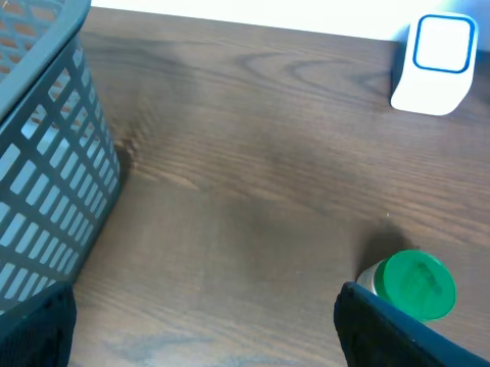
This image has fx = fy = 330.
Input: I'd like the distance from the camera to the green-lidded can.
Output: 31.8 cm or so.
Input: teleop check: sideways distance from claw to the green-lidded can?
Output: 20.1 cm right to line up with the green-lidded can.
